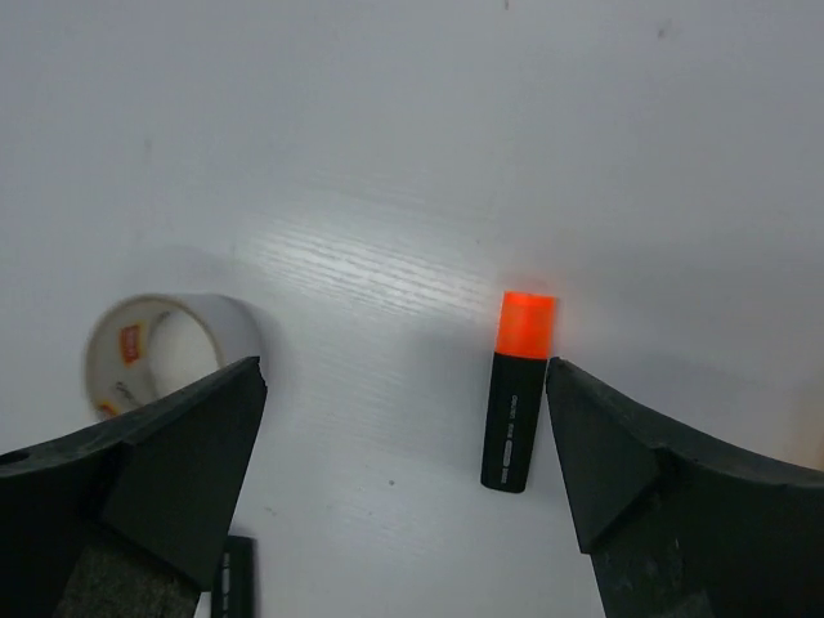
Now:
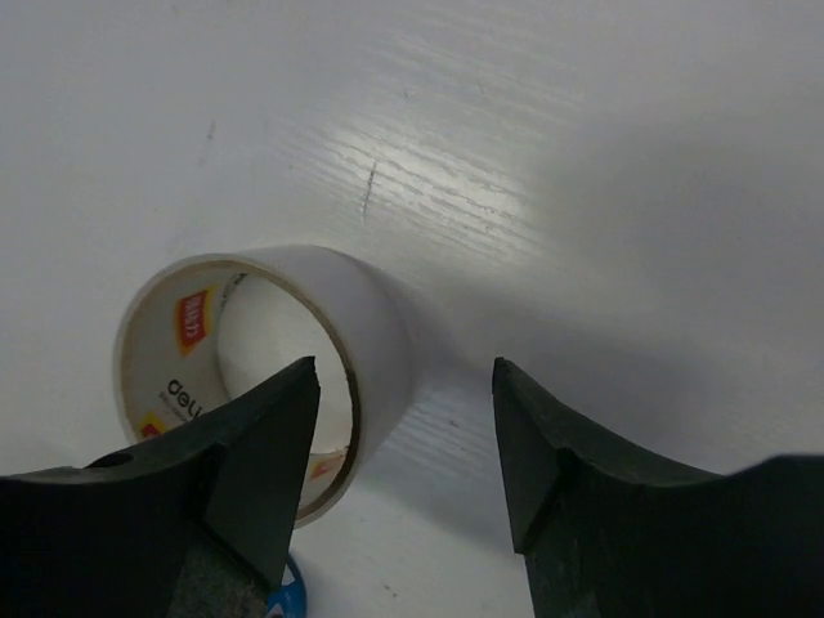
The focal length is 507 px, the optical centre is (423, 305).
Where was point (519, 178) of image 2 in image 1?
[311, 240]
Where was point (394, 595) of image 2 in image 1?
[276, 515]
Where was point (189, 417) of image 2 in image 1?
[130, 408]
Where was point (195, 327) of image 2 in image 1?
[132, 350]
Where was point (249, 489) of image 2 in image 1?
on the gripper
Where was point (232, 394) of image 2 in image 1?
[159, 395]
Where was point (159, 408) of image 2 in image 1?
[111, 397]
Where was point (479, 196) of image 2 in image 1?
[292, 253]
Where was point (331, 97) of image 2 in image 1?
[207, 209]
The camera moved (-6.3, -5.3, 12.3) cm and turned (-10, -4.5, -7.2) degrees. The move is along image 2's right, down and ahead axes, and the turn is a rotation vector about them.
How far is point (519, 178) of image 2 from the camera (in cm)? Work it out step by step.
In image 1: (311, 240)
Lens distortion: small
With the camera's turn undone = (311, 240) rotated by (10, 4.5, 7.2) degrees = (363, 137)
Disparity in x = 363 - 519 = -156 px
Pixels from centre = 363 - 423 = -60 px
Depth = (focal length * move right - pixels from centre * move ahead) / disparity = (507 * (-6.3) - (-60) * 12.3) / (-156) = (-3194.1 - (-738)) / (-156) = -2456.1 / (-156) = 15.7 cm
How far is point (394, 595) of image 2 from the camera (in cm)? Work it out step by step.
In image 1: (276, 515)
Lens distortion: small
With the camera's turn undone = (276, 515) rotated by (10, 4.5, 7.2) degrees = (307, 399)
Disparity in y = 399 - 595 = -196 px
Pixels from centre = 399 - 305 = 94 px
Depth = (focal length * move down - pixels from centre * move ahead) / disparity = (507 * (-5.3) - 94 * 12.3) / (-196) = (-2687.1 - 1156.2) / (-196) = -3843.3 / (-196) = 19.6 cm
